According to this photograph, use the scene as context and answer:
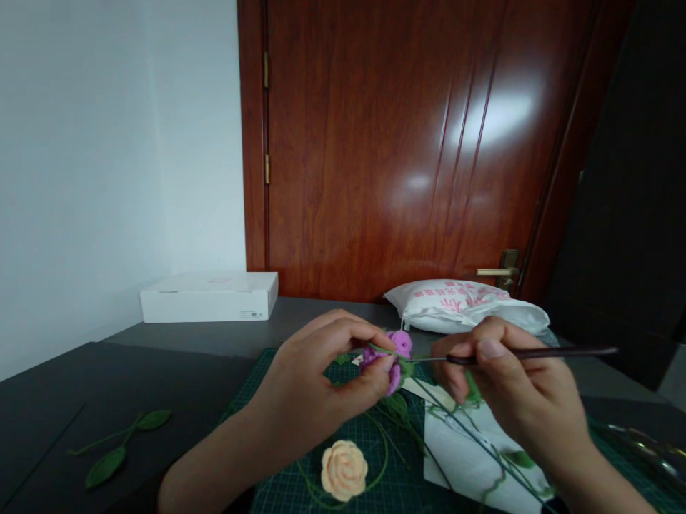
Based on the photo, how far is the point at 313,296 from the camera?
92.8cm

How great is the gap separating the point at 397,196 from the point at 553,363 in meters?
0.731

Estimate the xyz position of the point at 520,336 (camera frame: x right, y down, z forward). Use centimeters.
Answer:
(12.6, 7.5, 16.6)

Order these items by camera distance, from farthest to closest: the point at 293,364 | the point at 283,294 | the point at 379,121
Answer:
the point at 283,294 > the point at 379,121 > the point at 293,364

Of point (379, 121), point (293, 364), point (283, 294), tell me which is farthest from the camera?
point (283, 294)

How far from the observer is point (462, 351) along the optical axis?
0.164 meters

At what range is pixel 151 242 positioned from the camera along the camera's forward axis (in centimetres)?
89.7

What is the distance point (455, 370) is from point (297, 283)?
0.801 meters

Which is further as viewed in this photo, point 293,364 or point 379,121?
point 379,121

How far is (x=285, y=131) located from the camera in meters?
0.752

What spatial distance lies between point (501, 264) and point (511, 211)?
239 mm

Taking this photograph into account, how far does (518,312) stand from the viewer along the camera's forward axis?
1.848 feet

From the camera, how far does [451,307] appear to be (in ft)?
1.890

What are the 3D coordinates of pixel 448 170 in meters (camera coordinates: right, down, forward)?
(0.349, -0.379, 0.750)

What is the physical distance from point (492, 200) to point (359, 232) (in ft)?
1.520

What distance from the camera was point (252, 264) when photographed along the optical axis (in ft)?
2.965

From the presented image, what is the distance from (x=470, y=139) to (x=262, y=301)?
0.929 m

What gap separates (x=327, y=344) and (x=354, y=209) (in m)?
0.725

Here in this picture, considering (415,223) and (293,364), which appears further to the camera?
(415,223)

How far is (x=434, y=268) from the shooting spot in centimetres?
84.4

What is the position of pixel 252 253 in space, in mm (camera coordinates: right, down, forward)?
(-362, -21, 888)

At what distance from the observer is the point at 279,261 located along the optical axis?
35.61 inches
